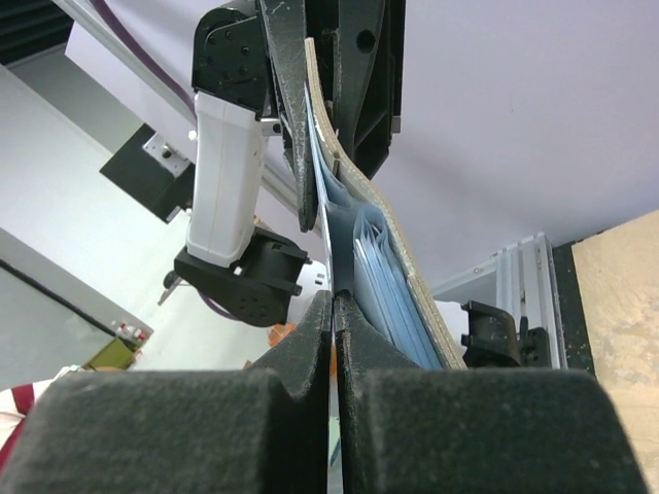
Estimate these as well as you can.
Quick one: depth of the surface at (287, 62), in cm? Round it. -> Depth: 18 centimeters.
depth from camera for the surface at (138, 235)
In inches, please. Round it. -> Looks like 107 inches.
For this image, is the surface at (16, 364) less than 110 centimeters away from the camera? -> nope
